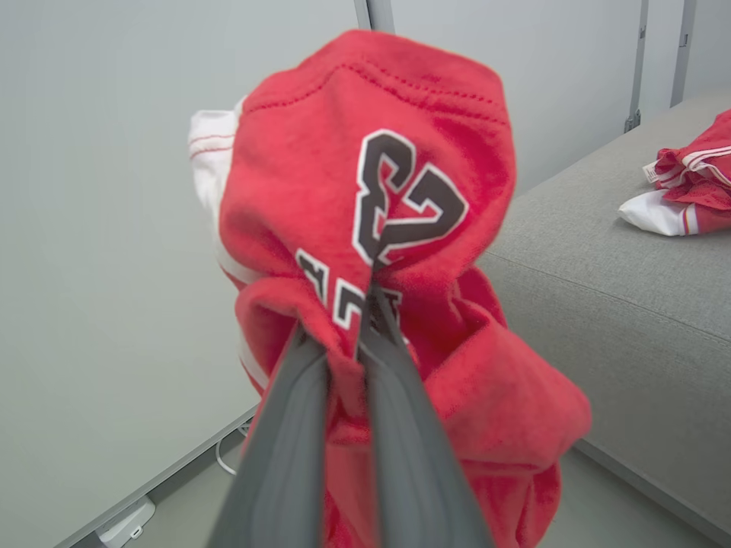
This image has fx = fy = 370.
distance from camera to the point at (x=47, y=307): 47.2 cm
distance from camera to the point at (x=442, y=22): 70.4 cm
estimated depth of the point at (x=614, y=352): 41.2 cm
depth of the point at (x=702, y=345): 34.7 cm
the point at (x=559, y=212) camera range: 54.2 cm
camera-to-point at (x=306, y=304) distance: 7.9 cm
